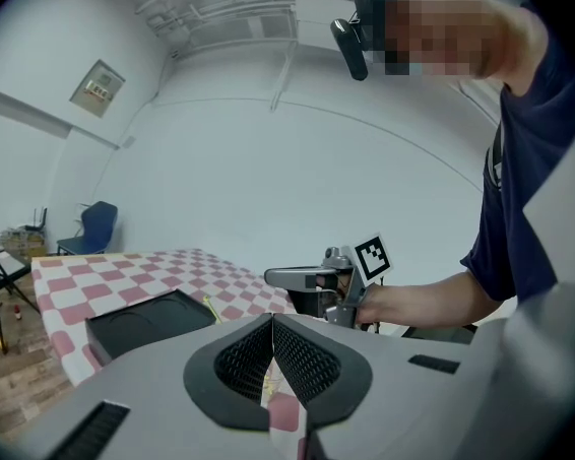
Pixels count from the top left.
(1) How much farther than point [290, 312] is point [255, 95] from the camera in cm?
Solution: 50.0
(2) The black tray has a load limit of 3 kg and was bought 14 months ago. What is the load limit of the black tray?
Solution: 3 kg
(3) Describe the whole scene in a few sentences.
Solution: A table with a red and white checkered covering holds a black open tray, with a gripper's dark textured jaws in the foreground. On the right, a person in a dark blue shirt holds a device with a black and white square marker on it. Behind them are a plain white wall and a blue chair.
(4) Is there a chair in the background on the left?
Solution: Yes, there is a blue chair there.
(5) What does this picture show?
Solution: It shows a gripper's view of a checkered table with a black tray on it, and a person on the right holding a device with a square marker.
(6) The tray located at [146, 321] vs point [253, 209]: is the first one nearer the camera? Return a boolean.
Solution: True
